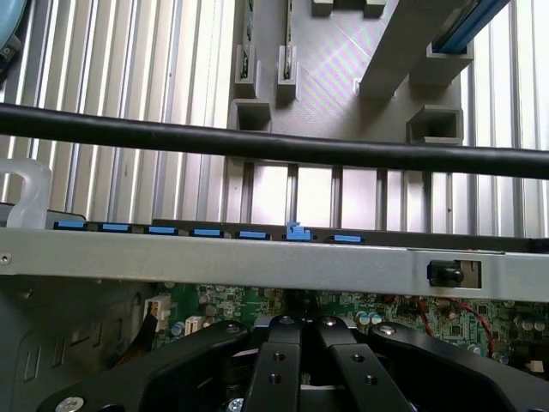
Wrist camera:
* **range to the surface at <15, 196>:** 30.1 centimetres
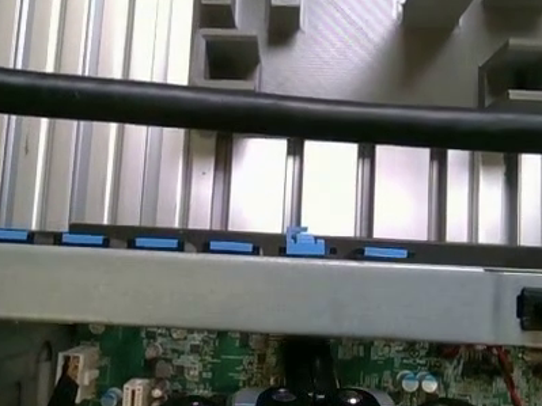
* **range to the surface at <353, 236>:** 27.8 centimetres
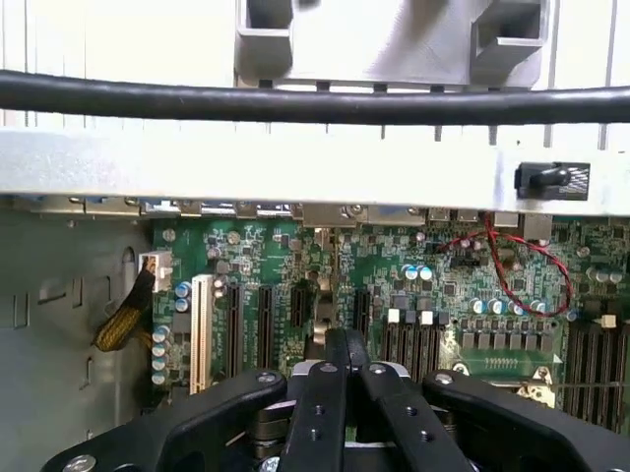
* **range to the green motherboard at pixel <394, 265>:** 25.3 centimetres
